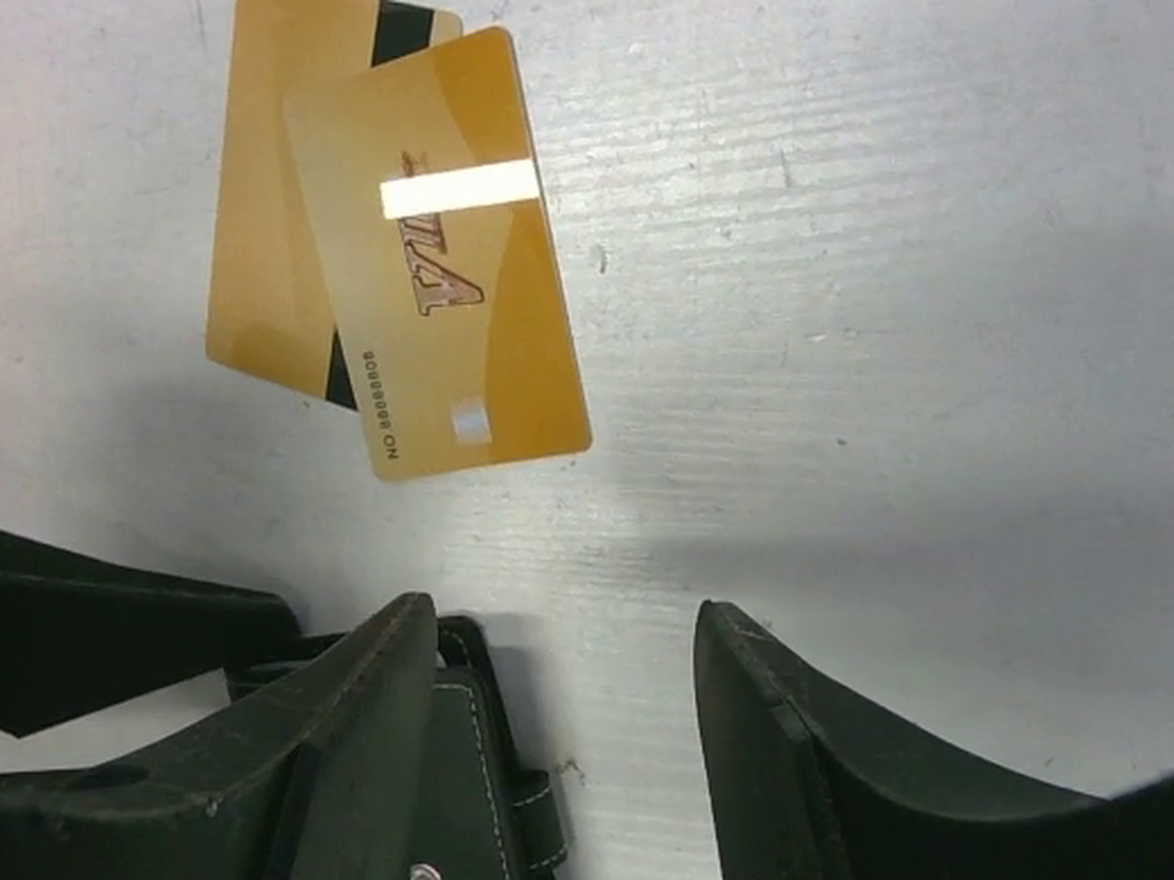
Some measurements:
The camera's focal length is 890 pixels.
**How long is the gold credit card at (x=412, y=152) from one end to the other?**
Somewhere around 0.085m.

